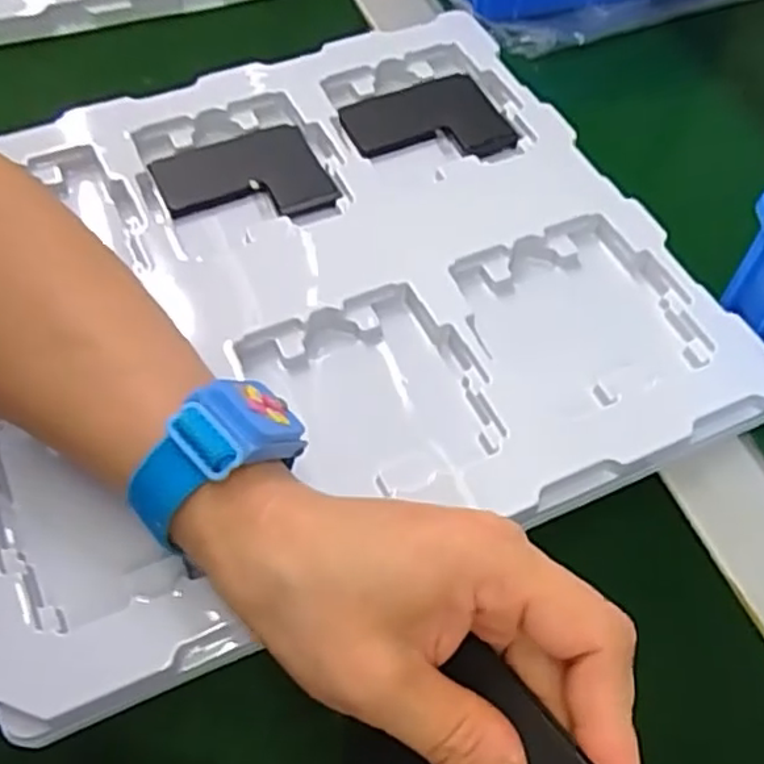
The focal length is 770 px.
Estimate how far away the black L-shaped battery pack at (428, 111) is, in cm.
40.1
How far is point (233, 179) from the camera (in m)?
0.368
